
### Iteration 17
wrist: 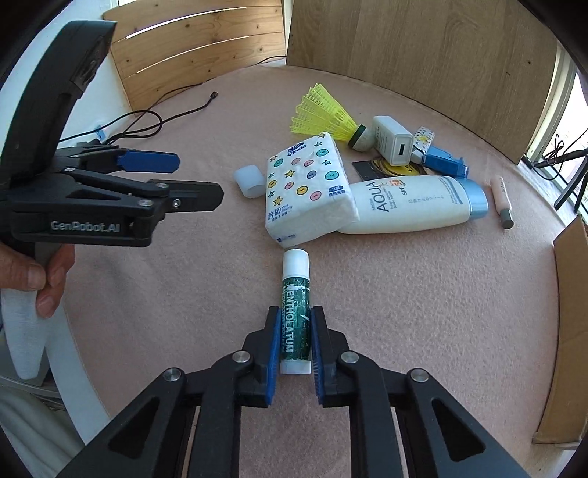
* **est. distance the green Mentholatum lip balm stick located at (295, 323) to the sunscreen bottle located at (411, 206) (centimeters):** 10.9

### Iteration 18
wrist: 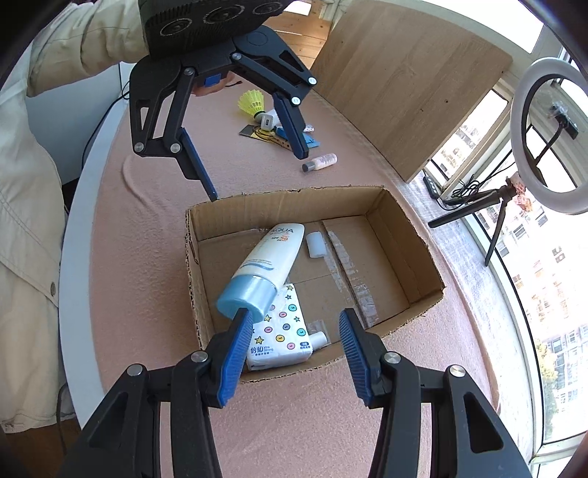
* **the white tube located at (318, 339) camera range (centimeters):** 21.0
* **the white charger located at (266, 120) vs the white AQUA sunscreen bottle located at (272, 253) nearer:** white AQUA sunscreen bottle
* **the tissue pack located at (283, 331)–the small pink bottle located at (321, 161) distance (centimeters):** 29.2
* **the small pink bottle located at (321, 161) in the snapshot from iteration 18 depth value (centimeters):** 36.3
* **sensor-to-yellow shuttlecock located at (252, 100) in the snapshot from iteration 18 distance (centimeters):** 39.3
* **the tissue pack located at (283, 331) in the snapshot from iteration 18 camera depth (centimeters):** 17.9
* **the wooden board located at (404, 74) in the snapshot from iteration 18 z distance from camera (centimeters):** 35.1
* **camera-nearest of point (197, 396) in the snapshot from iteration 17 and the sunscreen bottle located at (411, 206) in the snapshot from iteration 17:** point (197, 396) in the snapshot from iteration 17
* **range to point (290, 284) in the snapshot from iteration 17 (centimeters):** 12.2
